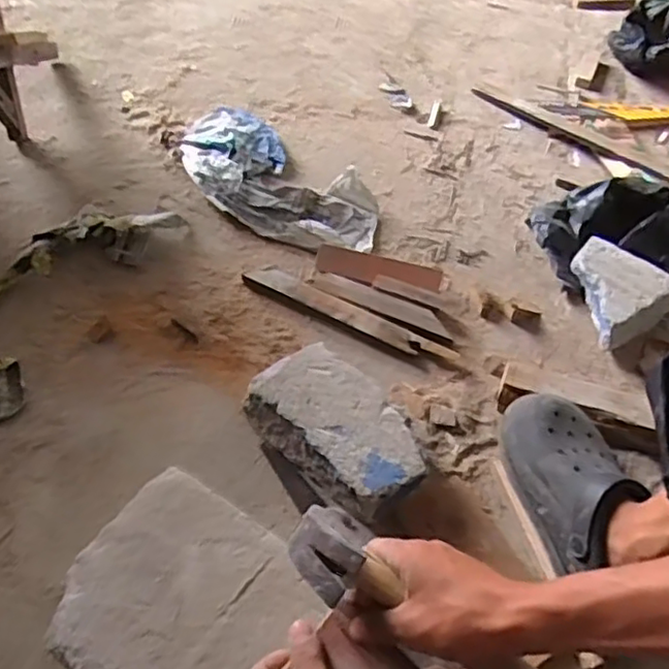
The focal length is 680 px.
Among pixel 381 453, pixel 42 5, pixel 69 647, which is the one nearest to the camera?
pixel 69 647

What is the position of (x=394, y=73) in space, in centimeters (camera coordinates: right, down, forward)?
(11.0, -47.4, 122.8)

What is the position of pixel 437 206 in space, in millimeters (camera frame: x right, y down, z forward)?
(157, -195, 1033)

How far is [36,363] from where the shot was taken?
84.6cm

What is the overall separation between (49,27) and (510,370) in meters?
1.084

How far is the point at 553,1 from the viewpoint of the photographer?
4.689 ft

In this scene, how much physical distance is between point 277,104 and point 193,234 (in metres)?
0.322

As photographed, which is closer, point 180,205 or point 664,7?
point 180,205

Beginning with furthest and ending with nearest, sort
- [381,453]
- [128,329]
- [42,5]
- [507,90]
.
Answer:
1. [42,5]
2. [507,90]
3. [128,329]
4. [381,453]

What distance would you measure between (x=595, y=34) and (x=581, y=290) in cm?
69.9

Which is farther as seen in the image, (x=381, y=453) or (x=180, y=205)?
(x=180, y=205)

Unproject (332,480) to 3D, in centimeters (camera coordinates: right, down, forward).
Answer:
(-0.2, 15.8, 73.1)

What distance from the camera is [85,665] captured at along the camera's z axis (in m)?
0.606

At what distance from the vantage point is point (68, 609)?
631 millimetres

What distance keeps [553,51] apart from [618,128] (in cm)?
26.8

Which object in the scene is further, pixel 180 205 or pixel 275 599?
pixel 180 205

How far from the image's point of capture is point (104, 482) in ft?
2.530

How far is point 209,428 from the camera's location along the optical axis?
81.0cm

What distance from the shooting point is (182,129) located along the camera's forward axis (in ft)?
3.627

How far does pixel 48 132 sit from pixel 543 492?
930mm

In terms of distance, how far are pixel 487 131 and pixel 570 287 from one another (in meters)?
0.361

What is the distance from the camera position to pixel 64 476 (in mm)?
773

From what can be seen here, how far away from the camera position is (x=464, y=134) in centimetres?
113.8
